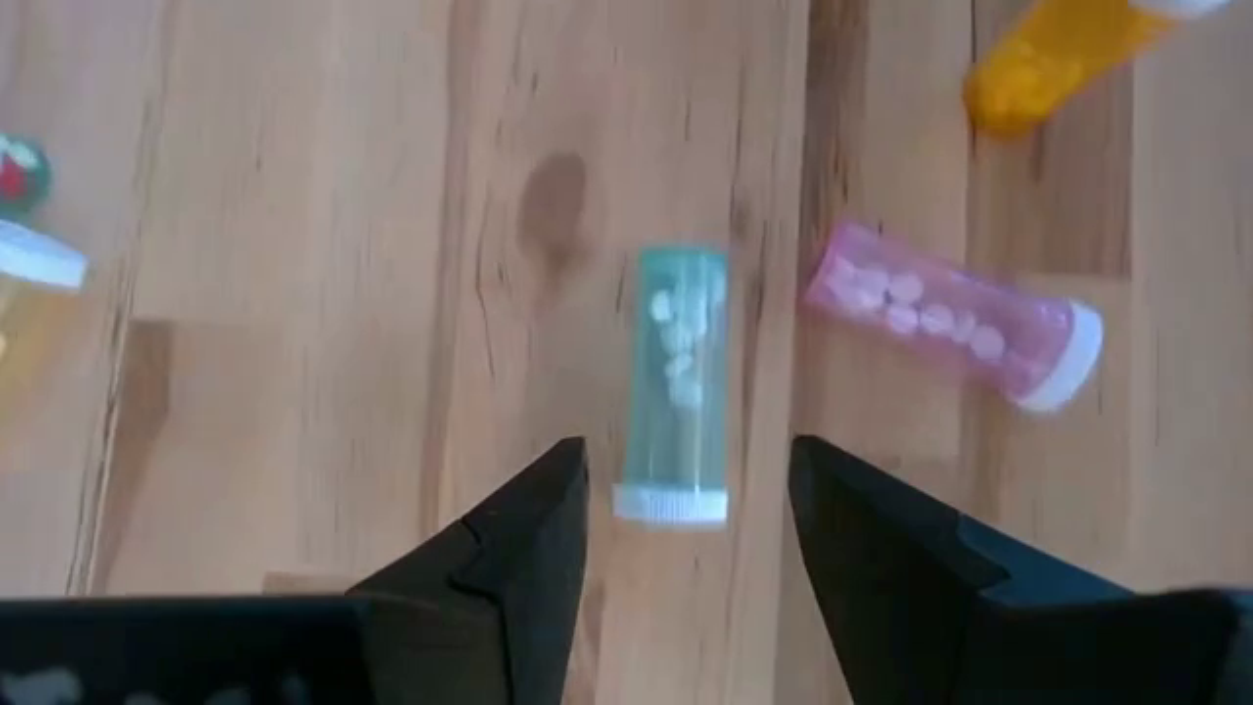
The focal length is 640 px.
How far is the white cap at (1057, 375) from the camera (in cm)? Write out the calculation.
Physical span ≈ 2.5 cm
Endpoints: (1037, 412), (1094, 311)
Span in the image = √((1094 − 1037)² + (412 − 311)²) = 116 px
Distance from the camera = focal length × physical span ÷ span in the image = 640 × 2.5 ÷ 116 = 13.8 cm
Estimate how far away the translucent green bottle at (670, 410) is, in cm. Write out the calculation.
Physical span ≈ 6.8 cm
Endpoints: (670, 247), (670, 525)
Span in the image = 525 − 247 = 278 px
Distance from the camera = focal length × physical span ÷ span in the image = 640 × 6.8 ÷ 278 = 15.7 cm
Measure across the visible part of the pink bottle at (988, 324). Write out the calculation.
Physical span ≈ 6.4 cm
Endpoints: (829, 245), (1088, 374)
Span in the image = √((1088 − 829)² + (374 − 245)²) = 289 px
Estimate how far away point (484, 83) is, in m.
0.172
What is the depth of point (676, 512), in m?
0.152
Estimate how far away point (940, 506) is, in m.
0.078
